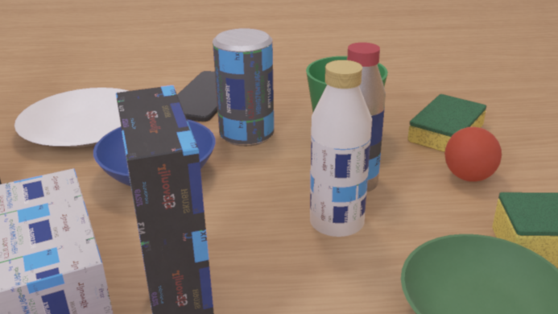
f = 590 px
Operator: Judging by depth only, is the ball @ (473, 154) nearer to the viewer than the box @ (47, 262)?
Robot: no
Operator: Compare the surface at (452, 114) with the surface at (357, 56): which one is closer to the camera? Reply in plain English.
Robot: In the depth comparison of the surface at (452, 114) and the surface at (357, 56), the closer one is the surface at (357, 56).
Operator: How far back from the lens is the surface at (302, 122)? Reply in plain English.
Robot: Measured from the camera, the surface at (302, 122) is 73.6 cm away.
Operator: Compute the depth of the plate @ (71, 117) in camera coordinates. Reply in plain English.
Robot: In camera coordinates, the plate @ (71, 117) has a depth of 74.6 cm.
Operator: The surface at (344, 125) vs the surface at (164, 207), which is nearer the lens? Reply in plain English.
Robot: Comparing the surface at (344, 125) with the surface at (164, 207), the nearer to the camera is the surface at (164, 207).
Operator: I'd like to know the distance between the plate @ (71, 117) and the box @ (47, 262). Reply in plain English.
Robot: The Euclidean distance from the plate @ (71, 117) to the box @ (47, 262) measures 37.6 cm.
